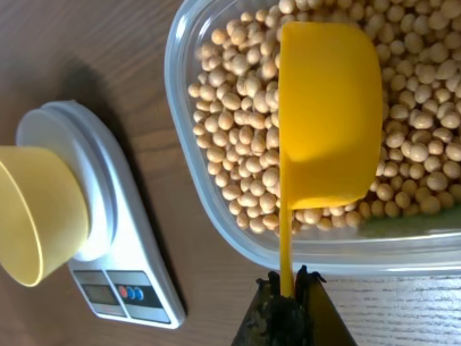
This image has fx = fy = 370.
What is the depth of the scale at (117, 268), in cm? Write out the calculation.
True size ≈ 21.7 cm
Edge pixels: (50, 102), (144, 323)
Apparent size = √((144 - 50)² + (323 - 102)²) = 240 px
Distance from the camera = focal length · true size / apparent size = 370 · 21.7 / 240 = 33.5 cm
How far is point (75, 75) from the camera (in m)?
0.327
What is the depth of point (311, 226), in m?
0.148
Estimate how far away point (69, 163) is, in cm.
29.3
